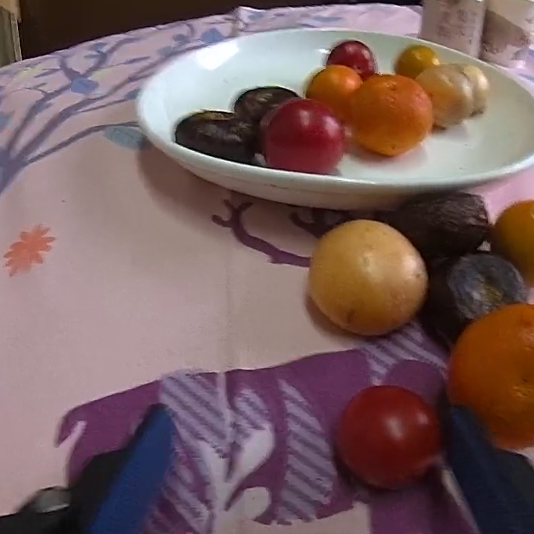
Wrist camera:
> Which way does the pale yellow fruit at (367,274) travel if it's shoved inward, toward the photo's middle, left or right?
left
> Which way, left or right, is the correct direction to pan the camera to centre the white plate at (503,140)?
right
